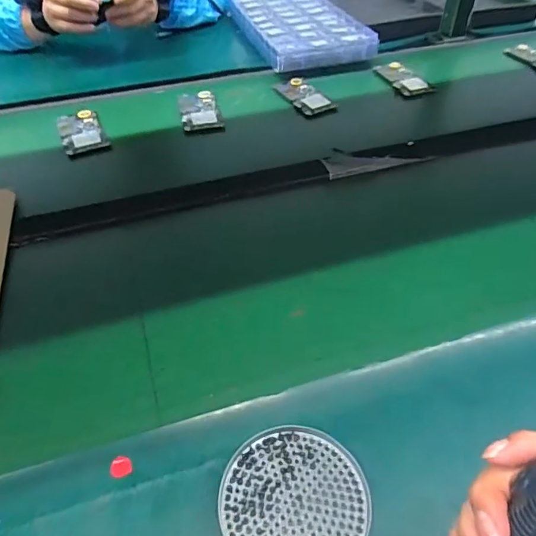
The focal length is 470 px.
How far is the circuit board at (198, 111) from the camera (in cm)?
79.0
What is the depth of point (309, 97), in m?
0.816
